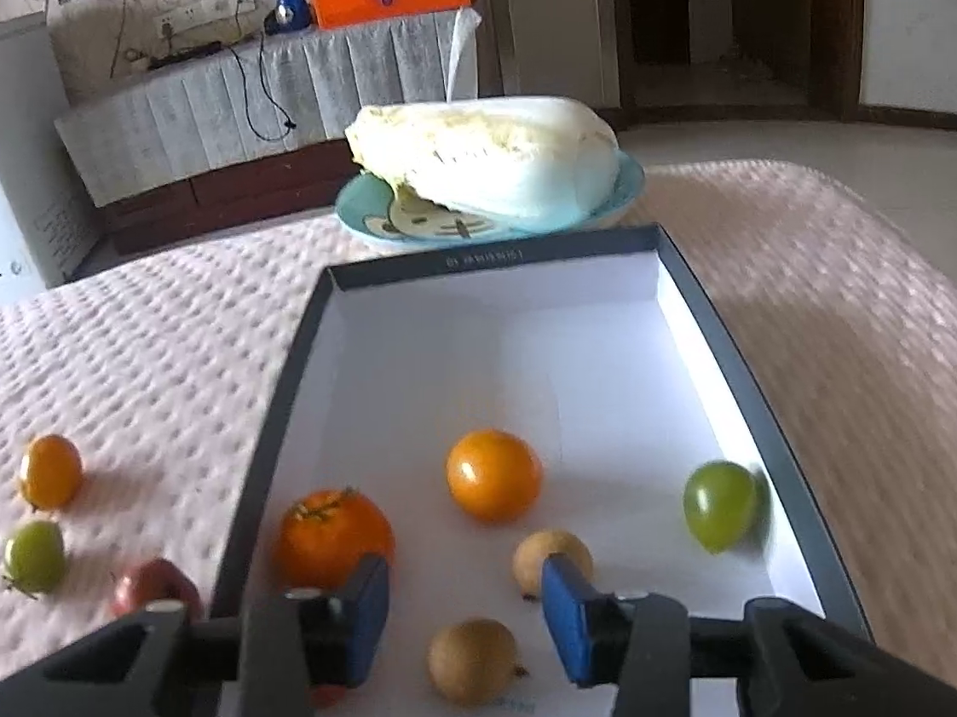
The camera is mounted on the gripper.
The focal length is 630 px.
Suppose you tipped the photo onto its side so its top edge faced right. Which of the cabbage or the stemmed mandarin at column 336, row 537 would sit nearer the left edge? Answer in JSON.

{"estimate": "the stemmed mandarin"}

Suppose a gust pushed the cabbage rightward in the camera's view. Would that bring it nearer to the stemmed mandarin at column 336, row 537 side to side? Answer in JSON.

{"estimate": "no"}

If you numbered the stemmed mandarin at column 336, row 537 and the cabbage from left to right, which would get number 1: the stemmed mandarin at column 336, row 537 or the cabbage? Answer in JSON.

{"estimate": "the stemmed mandarin"}

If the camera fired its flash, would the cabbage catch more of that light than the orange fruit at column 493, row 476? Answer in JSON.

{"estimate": "no"}

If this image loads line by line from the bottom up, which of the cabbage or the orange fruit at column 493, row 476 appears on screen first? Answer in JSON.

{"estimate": "the orange fruit"}

